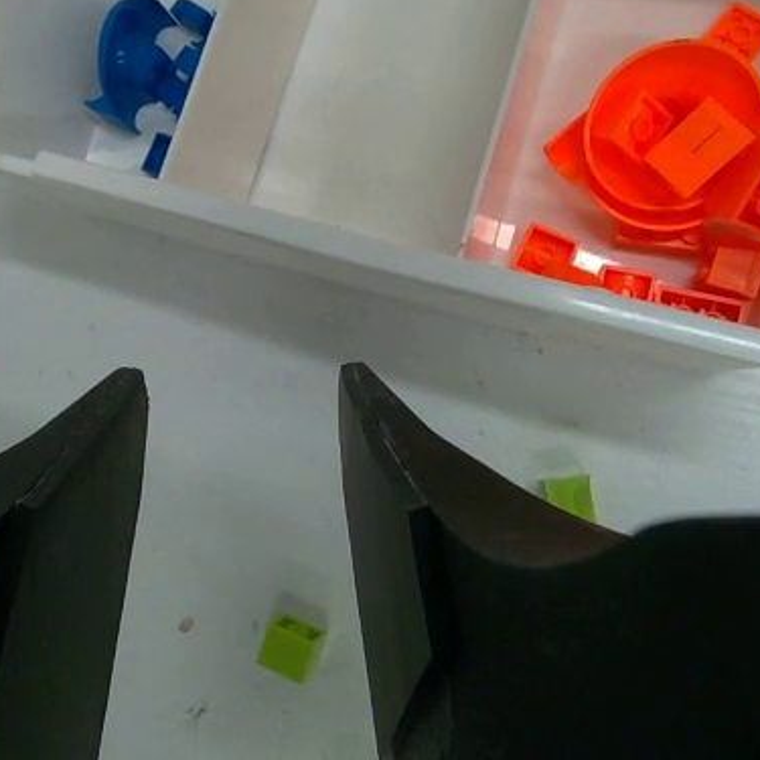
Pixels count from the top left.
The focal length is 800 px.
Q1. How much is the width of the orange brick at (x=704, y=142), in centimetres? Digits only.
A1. 1.5

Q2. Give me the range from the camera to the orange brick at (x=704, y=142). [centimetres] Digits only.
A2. 21.1

